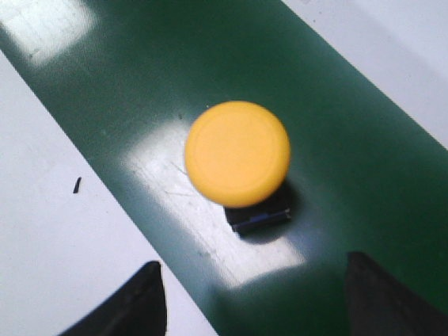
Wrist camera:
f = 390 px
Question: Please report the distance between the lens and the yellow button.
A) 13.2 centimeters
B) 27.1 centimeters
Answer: A

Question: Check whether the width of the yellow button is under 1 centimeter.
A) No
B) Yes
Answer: A

